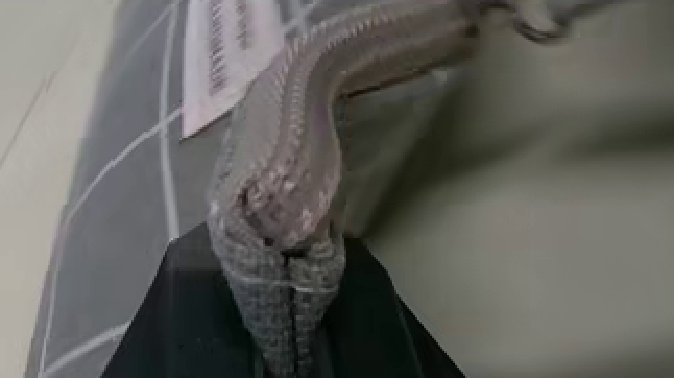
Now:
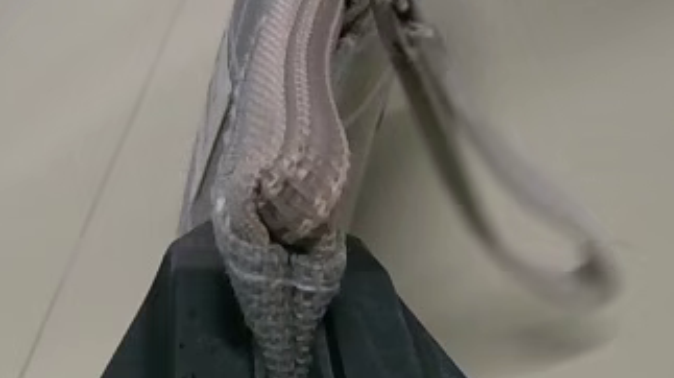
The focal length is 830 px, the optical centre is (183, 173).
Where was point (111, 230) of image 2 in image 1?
out of view
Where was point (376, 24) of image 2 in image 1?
on the gripper
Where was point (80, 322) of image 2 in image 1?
[82, 70]
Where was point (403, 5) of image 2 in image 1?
on the gripper
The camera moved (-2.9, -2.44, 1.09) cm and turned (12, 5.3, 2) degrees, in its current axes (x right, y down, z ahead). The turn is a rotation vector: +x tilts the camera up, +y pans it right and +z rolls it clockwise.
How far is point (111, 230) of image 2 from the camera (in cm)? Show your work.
Match in image 1: out of view, so can't triangulate
Estimated depth ≈ 31.5 cm
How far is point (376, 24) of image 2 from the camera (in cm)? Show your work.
Match in image 1: it moves with the camera, so can't triangulate
Estimated depth ≈ 11.6 cm
